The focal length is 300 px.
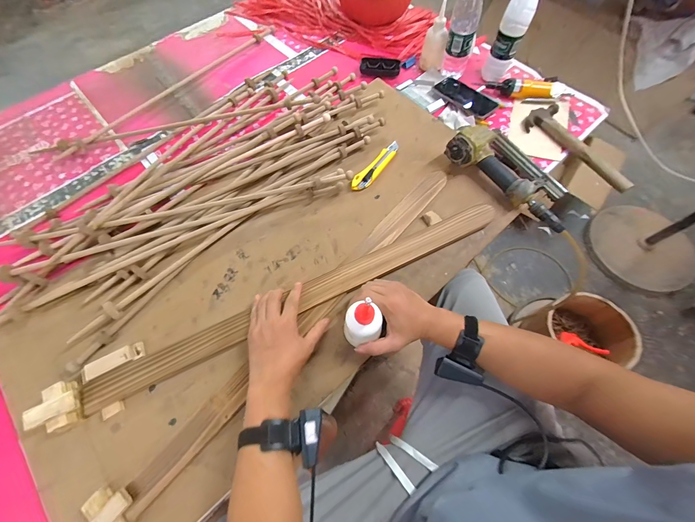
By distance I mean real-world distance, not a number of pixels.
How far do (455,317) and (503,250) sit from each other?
0.883 metres

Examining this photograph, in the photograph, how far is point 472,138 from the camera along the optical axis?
0.588m

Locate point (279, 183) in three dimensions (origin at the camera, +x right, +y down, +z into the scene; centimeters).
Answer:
(-14.3, -16.3, 62.5)

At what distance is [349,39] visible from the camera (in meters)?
0.847

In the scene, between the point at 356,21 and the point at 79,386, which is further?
the point at 356,21

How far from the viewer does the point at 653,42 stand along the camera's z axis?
1182 mm

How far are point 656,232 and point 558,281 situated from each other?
337 millimetres

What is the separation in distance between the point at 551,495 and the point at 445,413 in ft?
0.671

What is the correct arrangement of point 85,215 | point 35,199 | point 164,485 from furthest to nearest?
point 35,199 > point 85,215 > point 164,485

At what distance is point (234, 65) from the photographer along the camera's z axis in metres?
0.827

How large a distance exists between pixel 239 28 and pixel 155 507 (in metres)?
1.117

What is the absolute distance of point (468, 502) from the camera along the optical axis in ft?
1.131

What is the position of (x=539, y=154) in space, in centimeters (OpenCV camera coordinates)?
(45.2, -25.0, 69.6)

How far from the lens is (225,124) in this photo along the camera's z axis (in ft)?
2.369

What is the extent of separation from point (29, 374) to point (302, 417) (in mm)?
468

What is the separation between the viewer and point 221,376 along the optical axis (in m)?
0.492

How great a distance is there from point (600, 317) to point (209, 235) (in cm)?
99.8

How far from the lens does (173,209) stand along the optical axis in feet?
1.963

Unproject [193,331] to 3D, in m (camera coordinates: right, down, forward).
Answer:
(-0.272, 0.125, 0.528)

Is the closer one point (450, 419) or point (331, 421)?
point (450, 419)

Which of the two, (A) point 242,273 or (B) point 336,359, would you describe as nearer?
(B) point 336,359

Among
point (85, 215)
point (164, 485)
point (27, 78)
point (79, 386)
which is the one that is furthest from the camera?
point (27, 78)

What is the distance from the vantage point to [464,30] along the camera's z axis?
0.656 meters
